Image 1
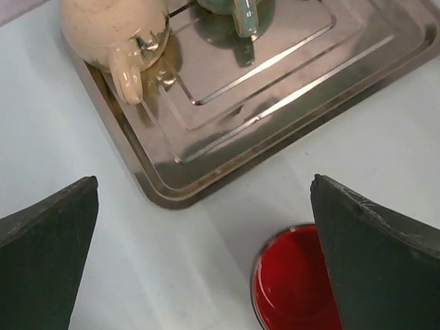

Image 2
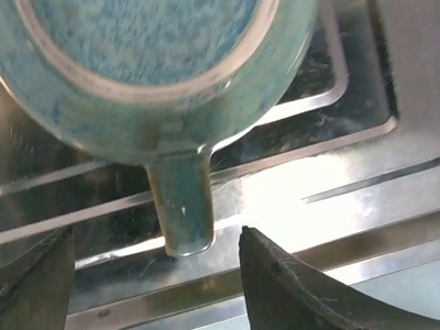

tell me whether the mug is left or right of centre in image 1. Left.
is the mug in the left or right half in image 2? Left.
